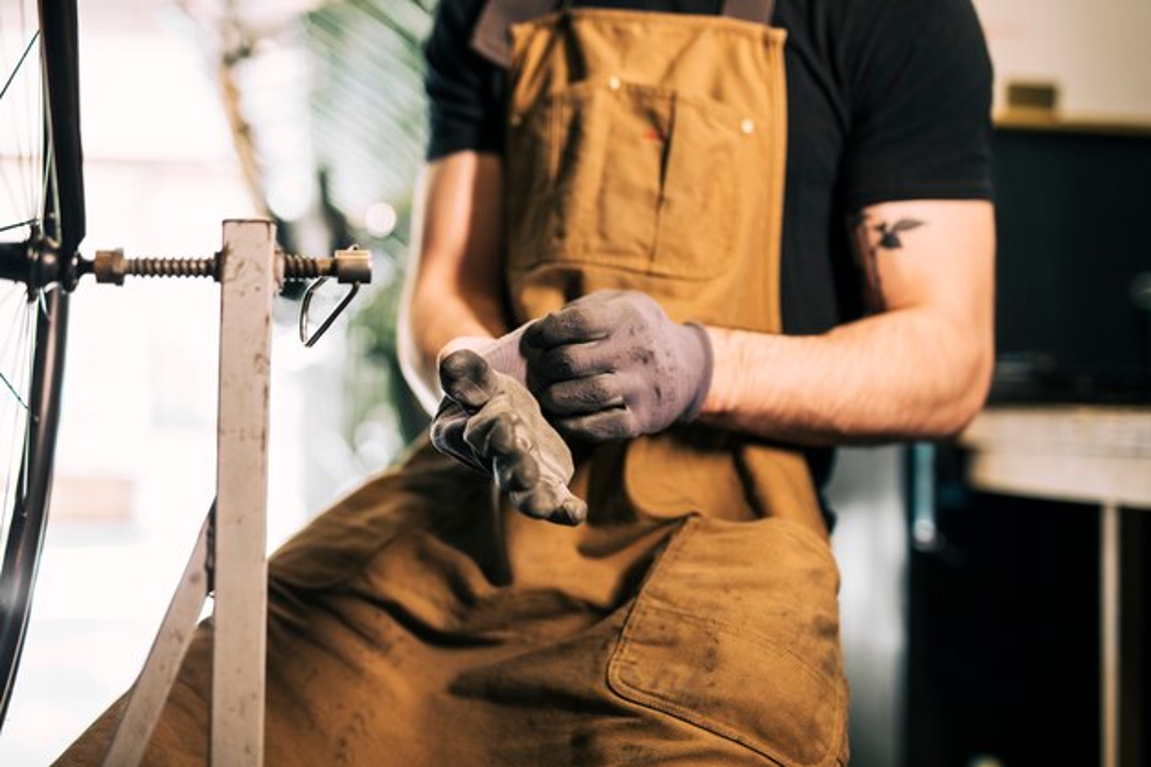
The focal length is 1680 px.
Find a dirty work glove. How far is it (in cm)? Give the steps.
Pixel: (616, 366)
Endpoints: (528, 359), (710, 374)
Apparent size = √((710 − 528)² + (374 − 359)²) = 183 px
True size ≈ 11.1 cm
Distance = focal length × true size ÷ apparent size = 1680 × 11.1 ÷ 183 = 101.9 cm
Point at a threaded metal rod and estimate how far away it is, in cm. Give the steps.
Pixel: (212, 267)
Endpoints: (83, 271), (370, 267)
Apparent size = √((370 − 83)² + (271 − 267)²) = 287 px
True size ≈ 15.5 cm
Distance = focal length × true size ÷ apparent size = 1680 × 15.5 ÷ 287 = 90.7 cm
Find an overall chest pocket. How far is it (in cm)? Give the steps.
Pixel: (626, 181)
Endpoints: (508, 177), (736, 184)
Apparent size = √((736 − 508)² + (184 − 177)²) = 228 px
True size ≈ 16.1 cm
Distance = focal length × true size ÷ apparent size = 1680 × 16.1 ÷ 228 = 118.6 cm
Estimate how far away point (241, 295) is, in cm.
86.9
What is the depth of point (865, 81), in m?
1.184
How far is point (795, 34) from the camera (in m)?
1.207
